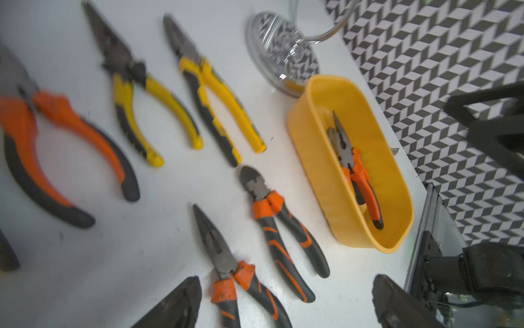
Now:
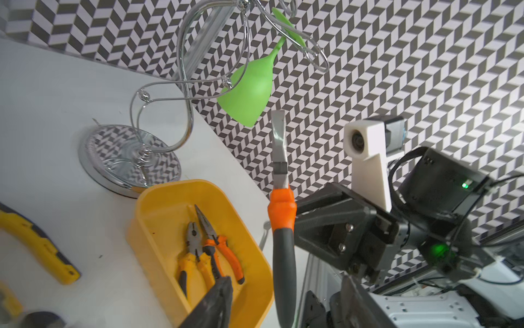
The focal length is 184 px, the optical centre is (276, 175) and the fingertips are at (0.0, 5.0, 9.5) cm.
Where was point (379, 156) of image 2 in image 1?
out of view
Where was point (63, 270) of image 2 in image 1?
[257, 140]
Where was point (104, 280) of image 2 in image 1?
[277, 158]
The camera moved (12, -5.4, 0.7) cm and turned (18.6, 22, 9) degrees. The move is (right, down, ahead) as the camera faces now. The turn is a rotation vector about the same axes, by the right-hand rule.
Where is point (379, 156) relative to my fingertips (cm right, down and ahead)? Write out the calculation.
Same point in image 1: out of view, so can't triangulate
Depth ≈ 16.8 cm
Right of the camera = (x - centre x) * depth / focal length = (379 - 276) * 16.8 / 184 = 9.4 cm
Down from the camera = (y - centre y) * depth / focal length = (156 - 175) * 16.8 / 184 = -1.7 cm
Offset = (right, down, depth) - fingertips = (9.4, -1.7, 16.8) - (0.0, 5.0, 9.5) = (9.4, -6.7, 7.3) cm
Between the fingers? no
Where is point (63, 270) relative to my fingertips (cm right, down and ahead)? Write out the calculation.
Same point in image 1: (257, 140)
Lens distortion: small
Without the rotation = (257, 140) rotated by (-18.6, -22, -9) degrees = (177, 210)
Disparity in x = 177 - 63 = 114 px
Pixels from centre = 177 - 276 = -99 px
Depth = (focal length * move right - pixels from centre * move ahead) / disparity = (184 * 12 - (-99) * 0.7) / 114 = (2208 - (-69.3)) / 114 = 2277.3 / 114 = 20.0 cm
Right of the camera ≈ -23.4 cm
Down from the camera ≈ 9.6 cm
Offset = (right, down, depth) - fingertips = (-23.4, 9.6, 20.0) - (0.0, 5.0, 9.5) = (-23.4, 4.6, 10.5) cm
Between the fingers? no
